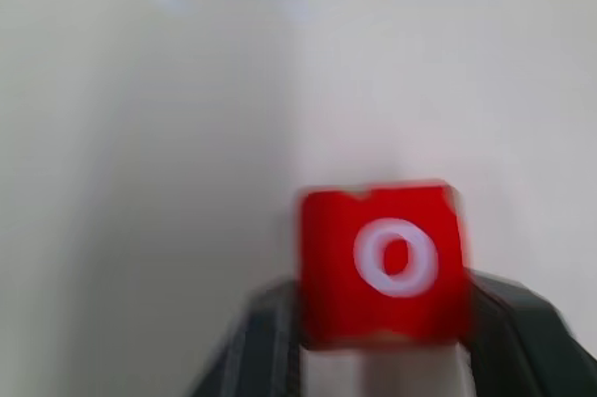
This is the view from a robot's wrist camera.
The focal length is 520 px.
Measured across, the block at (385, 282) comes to 3.0 cm.
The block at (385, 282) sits 9.3 cm from the camera.
